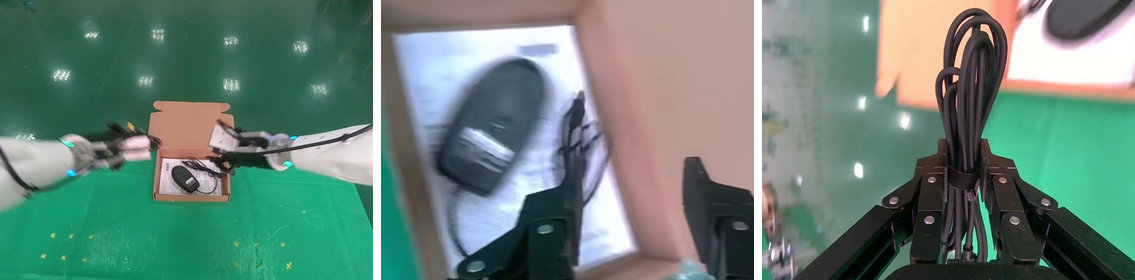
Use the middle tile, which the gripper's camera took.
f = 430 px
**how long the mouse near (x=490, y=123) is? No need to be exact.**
0.12 meters.

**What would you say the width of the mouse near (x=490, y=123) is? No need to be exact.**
0.06 meters.

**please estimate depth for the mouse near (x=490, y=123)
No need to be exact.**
0.33 meters.

